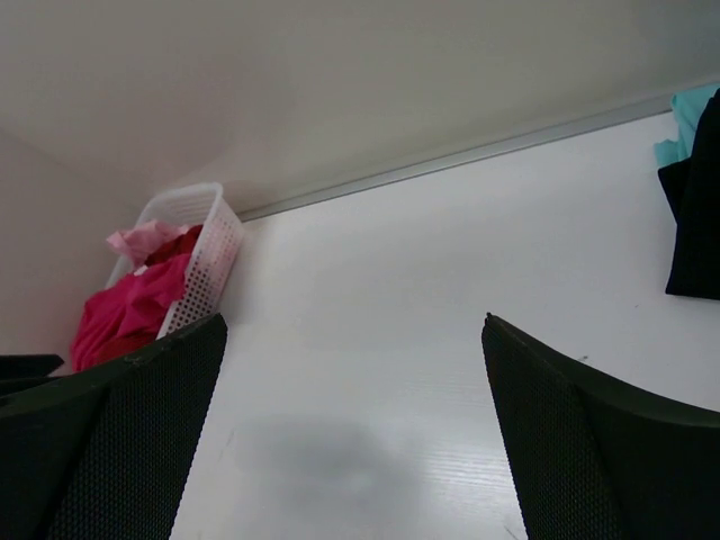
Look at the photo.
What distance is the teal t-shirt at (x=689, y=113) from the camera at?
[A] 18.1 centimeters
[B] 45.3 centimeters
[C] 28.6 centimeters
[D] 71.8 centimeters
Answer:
[B]
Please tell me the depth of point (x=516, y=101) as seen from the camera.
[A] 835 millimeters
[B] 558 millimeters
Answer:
[B]
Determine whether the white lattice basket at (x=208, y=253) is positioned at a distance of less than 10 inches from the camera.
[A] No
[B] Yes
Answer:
[A]
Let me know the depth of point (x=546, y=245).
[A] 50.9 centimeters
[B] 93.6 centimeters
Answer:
[A]
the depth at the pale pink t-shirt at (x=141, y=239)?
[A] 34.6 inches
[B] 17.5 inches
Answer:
[A]
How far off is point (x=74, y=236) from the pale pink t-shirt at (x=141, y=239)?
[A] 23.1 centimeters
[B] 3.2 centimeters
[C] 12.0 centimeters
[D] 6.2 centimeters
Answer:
[C]
